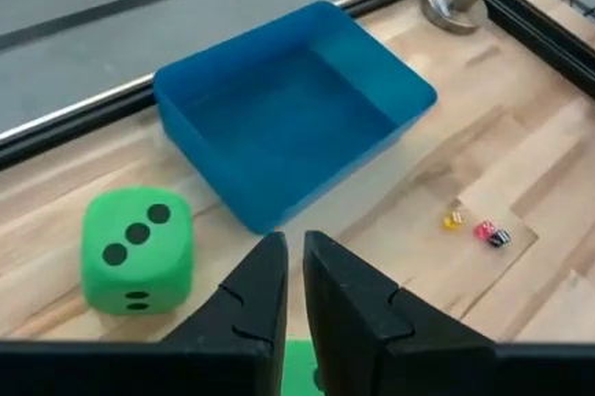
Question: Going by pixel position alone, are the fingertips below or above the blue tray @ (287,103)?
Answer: below

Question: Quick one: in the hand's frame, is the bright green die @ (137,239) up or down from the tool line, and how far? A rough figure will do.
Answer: down by 10 cm

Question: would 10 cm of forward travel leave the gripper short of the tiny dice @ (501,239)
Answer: yes

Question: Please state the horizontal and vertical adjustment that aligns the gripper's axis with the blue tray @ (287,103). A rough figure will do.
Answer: right by 2 cm, down by 5 cm

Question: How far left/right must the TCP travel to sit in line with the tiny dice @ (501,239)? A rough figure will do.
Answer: right by 24 cm

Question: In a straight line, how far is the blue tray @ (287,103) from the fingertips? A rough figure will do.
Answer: 42 cm

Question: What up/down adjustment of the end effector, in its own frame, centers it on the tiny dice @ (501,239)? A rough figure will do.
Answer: down by 17 cm

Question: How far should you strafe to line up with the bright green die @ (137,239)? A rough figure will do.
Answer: left by 10 cm

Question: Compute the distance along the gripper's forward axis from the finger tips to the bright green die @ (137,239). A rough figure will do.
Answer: 19 cm

